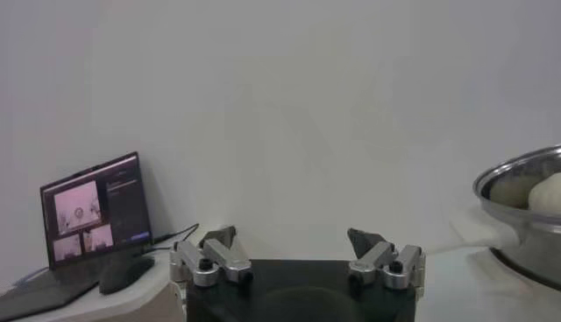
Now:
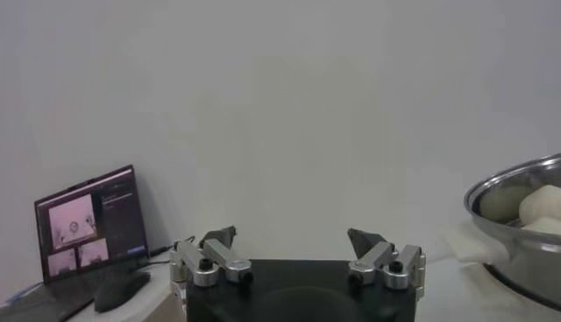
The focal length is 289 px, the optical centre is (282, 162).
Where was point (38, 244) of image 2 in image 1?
[44, 230]
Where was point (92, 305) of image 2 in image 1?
[97, 288]
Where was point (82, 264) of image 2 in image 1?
[87, 250]
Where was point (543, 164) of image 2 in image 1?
[557, 151]
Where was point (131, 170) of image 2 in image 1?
[136, 156]
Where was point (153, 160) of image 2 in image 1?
[158, 147]
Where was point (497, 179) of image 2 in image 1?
[508, 166]
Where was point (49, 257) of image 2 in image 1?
[54, 242]
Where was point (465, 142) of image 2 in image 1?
[473, 132]
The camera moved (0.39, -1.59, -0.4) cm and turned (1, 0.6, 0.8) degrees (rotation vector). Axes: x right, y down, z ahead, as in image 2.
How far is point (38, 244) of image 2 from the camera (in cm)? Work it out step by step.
In image 1: (44, 230)
Lens distortion: small
Without the rotation = (44, 230) rotated by (-1, -0.6, -0.8) degrees = (39, 239)
Parallax in y = 239 - 244 = -5 px, too small to triangulate
Depth ~ 87.6 cm
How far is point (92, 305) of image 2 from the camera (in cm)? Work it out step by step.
In image 1: (97, 288)
Lens distortion: small
Without the rotation = (97, 288) rotated by (-1, -0.6, -0.8) degrees = (93, 298)
Parallax in y = 298 - 305 = -7 px, too small to triangulate
Depth ~ 53.0 cm
